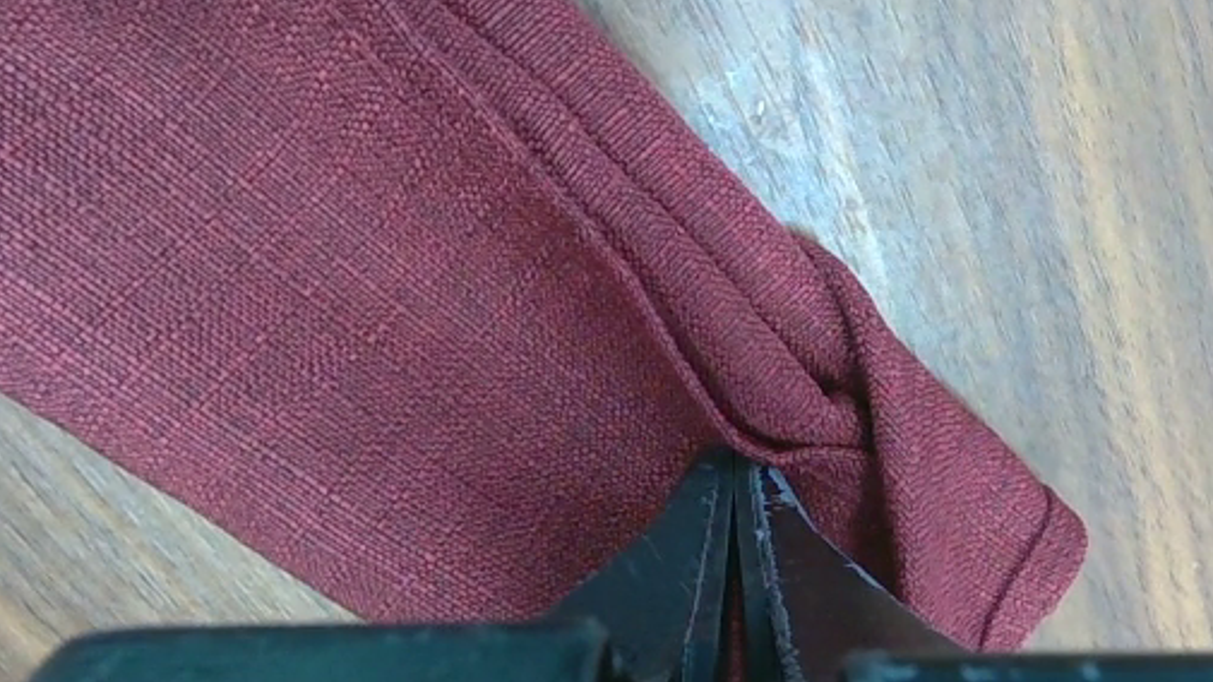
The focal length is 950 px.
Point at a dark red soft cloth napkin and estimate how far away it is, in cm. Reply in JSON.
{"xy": [335, 231], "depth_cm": 12.4}
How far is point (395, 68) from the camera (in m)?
0.119
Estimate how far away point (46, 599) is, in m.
0.147
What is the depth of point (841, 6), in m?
0.139
